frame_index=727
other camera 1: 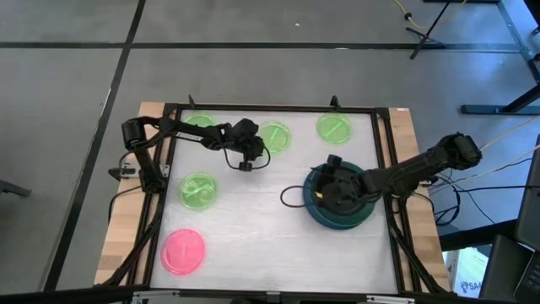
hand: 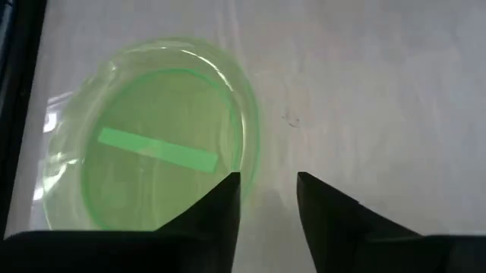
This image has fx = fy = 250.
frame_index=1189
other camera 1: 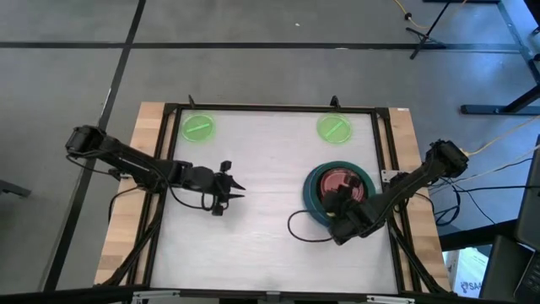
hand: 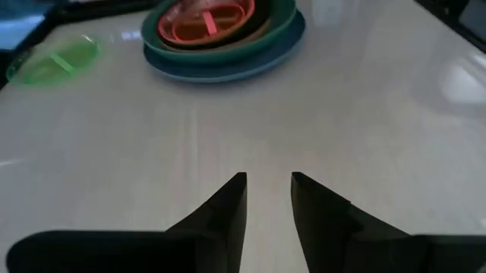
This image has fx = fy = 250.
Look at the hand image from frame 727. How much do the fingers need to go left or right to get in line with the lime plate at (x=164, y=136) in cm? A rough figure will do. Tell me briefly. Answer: Maybe 6 centimeters left.
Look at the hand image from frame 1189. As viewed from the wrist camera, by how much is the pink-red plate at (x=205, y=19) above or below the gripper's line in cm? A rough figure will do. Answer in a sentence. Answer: It's 10 centimeters up.
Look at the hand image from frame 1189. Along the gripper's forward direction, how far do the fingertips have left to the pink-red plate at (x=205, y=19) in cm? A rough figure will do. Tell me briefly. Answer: 34 centimeters along the approach axis.
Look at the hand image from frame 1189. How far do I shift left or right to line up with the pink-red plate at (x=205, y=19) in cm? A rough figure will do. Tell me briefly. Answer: Maybe 8 centimeters left.
